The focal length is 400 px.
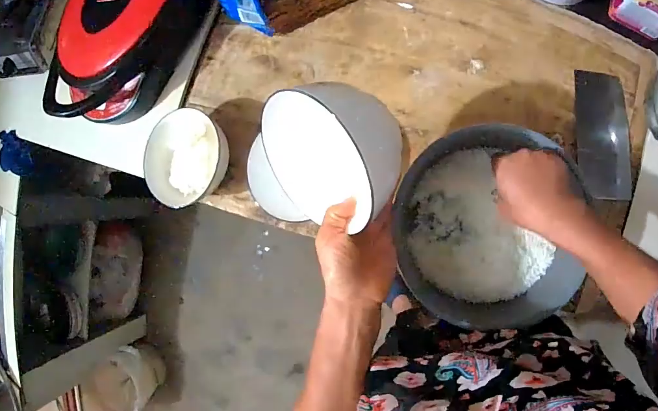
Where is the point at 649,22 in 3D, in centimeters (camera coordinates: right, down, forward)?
(45.3, -30.6, 40.7)

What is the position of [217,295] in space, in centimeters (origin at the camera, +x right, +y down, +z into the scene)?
(-40.7, 30.4, 134.9)

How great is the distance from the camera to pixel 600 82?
1.597 ft

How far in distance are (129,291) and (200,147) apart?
1.100 meters

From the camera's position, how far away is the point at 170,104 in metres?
0.629

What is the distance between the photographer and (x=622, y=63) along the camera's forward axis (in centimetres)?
47.0

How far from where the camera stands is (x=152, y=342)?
1.395m

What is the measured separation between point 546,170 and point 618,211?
0.238 m

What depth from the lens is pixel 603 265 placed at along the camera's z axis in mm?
292

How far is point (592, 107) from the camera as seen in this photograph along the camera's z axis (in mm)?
490

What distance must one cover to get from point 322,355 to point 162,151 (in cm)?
40.6

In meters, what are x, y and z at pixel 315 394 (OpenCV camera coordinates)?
(-0.019, 0.168, 0.331)

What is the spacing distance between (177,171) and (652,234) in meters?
0.739

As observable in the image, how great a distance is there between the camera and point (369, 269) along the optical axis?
0.355 meters

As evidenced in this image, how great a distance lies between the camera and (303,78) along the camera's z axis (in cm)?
58.5

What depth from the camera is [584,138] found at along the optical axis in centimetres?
49.1

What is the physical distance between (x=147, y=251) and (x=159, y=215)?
154mm
